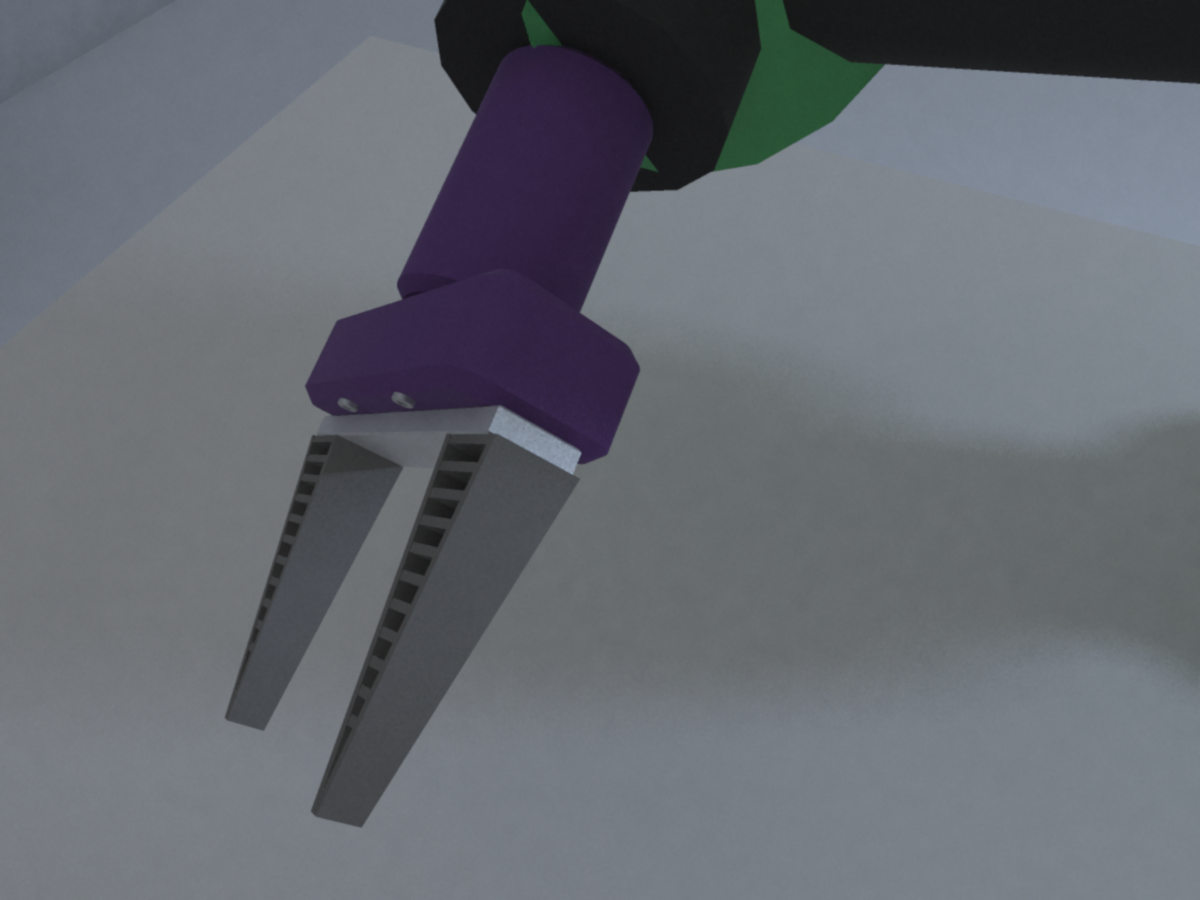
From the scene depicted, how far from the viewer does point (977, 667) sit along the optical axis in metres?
0.339

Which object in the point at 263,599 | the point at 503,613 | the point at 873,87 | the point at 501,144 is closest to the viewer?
the point at 501,144

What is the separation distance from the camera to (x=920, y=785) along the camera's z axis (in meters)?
0.314

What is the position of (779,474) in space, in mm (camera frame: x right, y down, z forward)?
(78, 11, 394)

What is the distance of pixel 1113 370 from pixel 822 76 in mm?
263

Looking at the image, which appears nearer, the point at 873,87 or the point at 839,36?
the point at 839,36

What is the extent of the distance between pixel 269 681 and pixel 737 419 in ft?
0.810

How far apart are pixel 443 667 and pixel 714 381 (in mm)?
280

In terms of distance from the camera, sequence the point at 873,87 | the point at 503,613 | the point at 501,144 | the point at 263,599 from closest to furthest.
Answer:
the point at 501,144 → the point at 263,599 → the point at 503,613 → the point at 873,87

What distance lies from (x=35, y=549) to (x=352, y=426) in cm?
23.5

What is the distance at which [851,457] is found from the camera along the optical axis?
0.399 m

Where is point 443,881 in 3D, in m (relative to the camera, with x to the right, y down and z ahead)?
(-0.051, 0.142, 0.299)

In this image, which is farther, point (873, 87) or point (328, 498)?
point (873, 87)

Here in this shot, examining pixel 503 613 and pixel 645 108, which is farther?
pixel 503 613

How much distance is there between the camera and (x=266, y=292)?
47.0 cm

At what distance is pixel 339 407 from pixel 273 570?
4.6cm

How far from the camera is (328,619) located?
0.357m

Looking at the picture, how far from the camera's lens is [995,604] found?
0.355 meters

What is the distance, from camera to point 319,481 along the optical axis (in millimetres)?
232

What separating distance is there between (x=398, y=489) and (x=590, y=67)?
22.5 cm

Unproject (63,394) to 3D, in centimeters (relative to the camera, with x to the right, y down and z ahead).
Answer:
(-25.4, -2.6, 43.0)

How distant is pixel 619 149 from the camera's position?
0.219 m

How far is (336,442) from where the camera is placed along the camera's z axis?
0.234 m
